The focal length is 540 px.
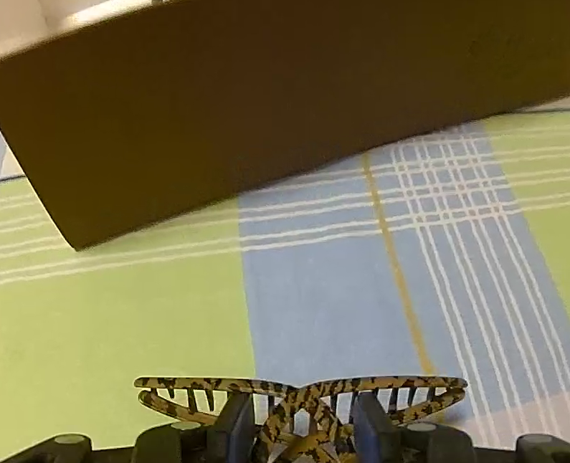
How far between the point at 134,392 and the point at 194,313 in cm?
4.4

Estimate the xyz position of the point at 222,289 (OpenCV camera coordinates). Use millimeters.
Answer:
(-28, 25, 238)

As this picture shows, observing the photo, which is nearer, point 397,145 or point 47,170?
point 47,170

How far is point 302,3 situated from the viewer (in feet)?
0.633

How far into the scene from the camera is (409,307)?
22.8 centimetres

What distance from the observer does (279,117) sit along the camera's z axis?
238 mm

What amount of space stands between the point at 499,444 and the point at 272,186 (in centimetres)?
16.2

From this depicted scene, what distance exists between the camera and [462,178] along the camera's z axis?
0.269m

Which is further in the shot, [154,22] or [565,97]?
[565,97]

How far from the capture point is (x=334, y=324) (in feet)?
0.739

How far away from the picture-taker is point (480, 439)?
19.2cm

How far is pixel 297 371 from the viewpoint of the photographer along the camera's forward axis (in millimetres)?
213

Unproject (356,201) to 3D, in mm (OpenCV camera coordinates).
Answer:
(35, -15, 262)

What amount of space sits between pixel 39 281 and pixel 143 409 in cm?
8.8

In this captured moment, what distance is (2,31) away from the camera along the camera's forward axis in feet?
0.715

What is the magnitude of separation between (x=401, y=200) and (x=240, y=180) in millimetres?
79

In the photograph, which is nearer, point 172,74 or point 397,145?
point 172,74
